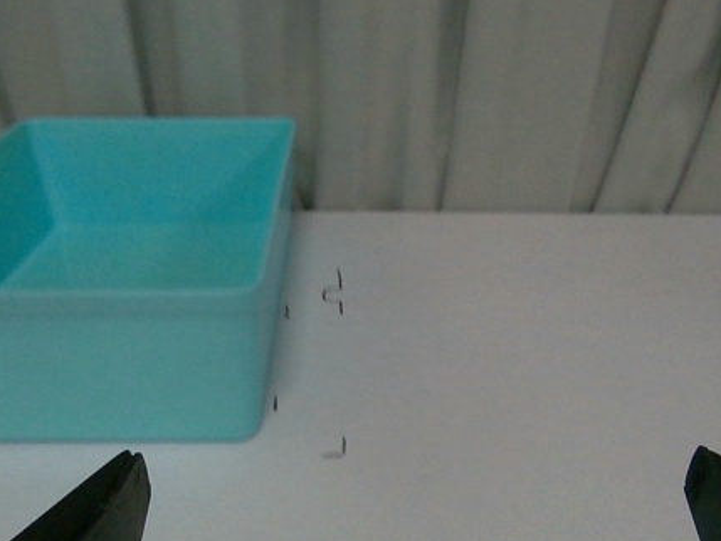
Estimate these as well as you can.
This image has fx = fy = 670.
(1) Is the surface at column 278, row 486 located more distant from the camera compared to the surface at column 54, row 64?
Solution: no
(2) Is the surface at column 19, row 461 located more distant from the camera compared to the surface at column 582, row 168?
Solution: no
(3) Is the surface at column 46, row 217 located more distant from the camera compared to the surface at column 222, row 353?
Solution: yes
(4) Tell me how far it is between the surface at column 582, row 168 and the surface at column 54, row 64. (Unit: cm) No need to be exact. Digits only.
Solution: 49
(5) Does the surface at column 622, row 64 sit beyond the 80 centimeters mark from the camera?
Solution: no
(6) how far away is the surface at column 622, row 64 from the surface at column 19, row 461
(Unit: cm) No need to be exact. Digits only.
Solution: 57
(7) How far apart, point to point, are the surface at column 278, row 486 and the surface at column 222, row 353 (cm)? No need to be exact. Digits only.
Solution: 9
